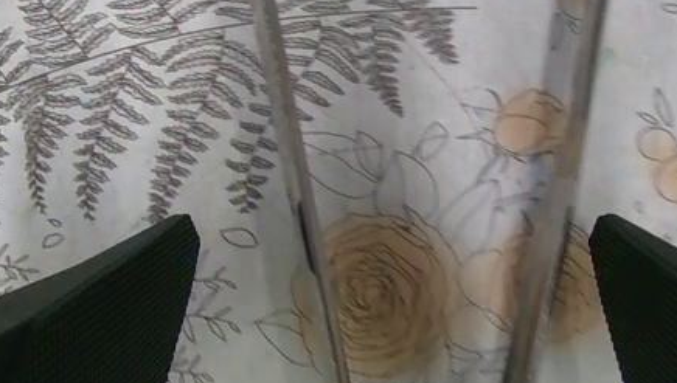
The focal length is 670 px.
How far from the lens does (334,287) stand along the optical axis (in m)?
0.163

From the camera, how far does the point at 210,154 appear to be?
6.74 inches

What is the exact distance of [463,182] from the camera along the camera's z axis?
0.536ft

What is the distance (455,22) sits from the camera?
16.9cm

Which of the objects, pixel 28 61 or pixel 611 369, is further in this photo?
pixel 28 61

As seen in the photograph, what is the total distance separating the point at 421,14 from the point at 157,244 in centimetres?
8.9

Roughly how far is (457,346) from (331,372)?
3.0cm

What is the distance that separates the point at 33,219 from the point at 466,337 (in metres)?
0.110

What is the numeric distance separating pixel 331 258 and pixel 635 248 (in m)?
0.072

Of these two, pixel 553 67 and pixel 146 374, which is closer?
pixel 146 374

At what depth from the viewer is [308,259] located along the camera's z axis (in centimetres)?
16.5

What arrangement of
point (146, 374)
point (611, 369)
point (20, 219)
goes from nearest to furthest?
point (146, 374) < point (611, 369) < point (20, 219)

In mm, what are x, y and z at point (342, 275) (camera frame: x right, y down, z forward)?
(1, 20, 163)

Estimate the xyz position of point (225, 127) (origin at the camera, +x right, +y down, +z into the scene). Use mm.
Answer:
(-28, -16, 172)

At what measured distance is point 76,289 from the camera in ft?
0.338

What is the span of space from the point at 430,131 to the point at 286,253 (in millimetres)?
47

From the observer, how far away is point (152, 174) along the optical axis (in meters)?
0.172

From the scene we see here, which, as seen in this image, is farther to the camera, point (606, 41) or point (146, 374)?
point (606, 41)

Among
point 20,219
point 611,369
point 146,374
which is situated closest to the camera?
point 146,374

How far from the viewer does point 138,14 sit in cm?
17.9

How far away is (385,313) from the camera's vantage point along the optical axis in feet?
0.528

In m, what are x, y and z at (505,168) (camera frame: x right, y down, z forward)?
(0.042, -0.006, 0.163)

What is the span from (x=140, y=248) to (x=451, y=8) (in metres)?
0.098
